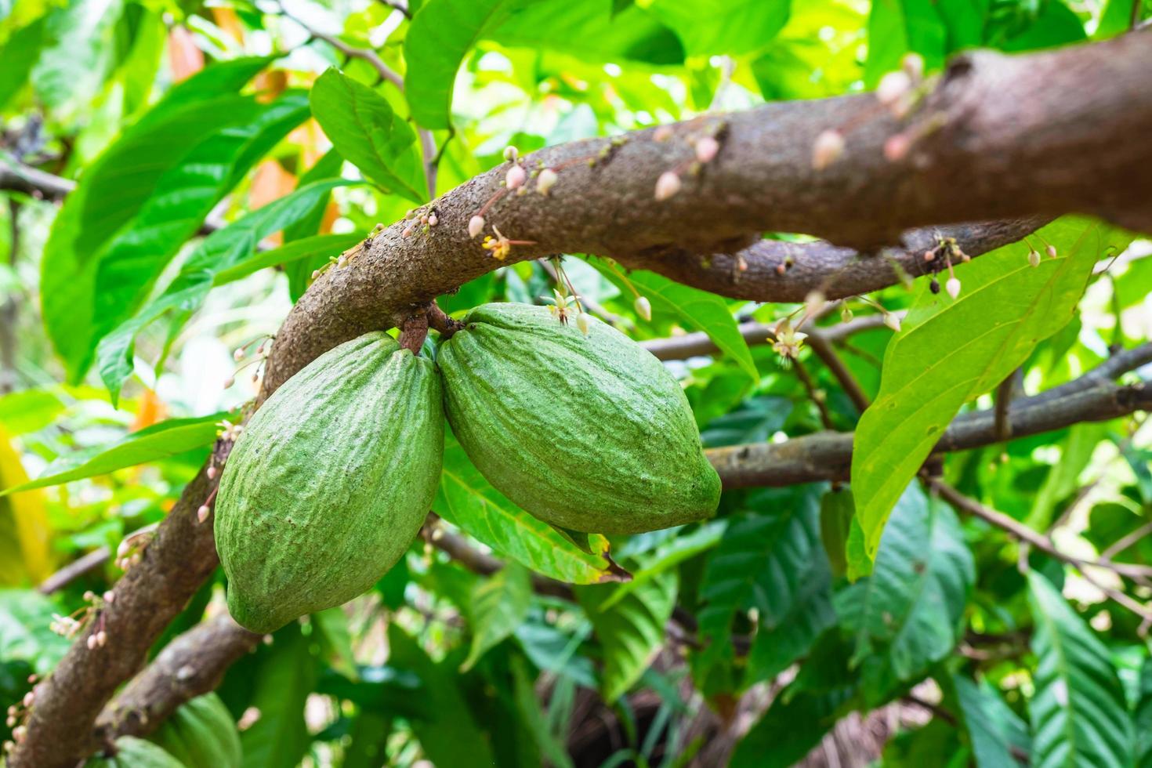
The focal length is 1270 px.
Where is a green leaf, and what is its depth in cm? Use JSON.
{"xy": [965, 355], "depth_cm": 67.8}
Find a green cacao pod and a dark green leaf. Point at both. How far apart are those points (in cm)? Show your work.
Green cacao pod: pixel (328, 481), depth ≈ 57.1 cm
Dark green leaf: pixel (369, 134), depth ≈ 71.1 cm
Gap in the image plane ≈ 18.4 cm
Depth gap = 71.1 − 57.1 = 14.0 cm
Total distance = √(gap in the image plane² + depth gap²) = √(18.4² + 14.0²) = 23.1 cm
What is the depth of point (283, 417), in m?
0.58
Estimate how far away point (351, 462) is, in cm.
57.3
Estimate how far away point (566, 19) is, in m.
0.97
